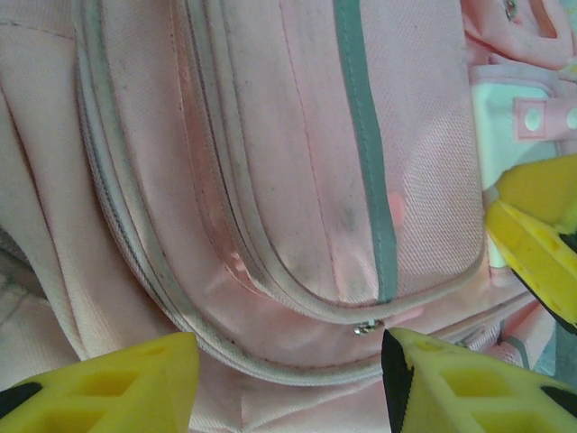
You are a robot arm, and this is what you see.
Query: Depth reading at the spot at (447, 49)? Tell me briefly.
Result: 17.2 cm from the camera.
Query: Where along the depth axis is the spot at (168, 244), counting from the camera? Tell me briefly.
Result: It's 10.0 cm away.
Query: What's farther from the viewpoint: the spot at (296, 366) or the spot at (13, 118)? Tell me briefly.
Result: The spot at (296, 366) is further.
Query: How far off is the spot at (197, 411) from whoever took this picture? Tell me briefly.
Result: It's 10.8 cm away.
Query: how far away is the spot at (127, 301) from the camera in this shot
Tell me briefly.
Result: 9.9 cm or so.
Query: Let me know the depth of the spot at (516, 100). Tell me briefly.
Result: Roughly 19.5 cm from the viewpoint.
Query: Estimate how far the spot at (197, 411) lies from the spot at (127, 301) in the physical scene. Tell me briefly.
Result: Straight line: 4.1 cm.
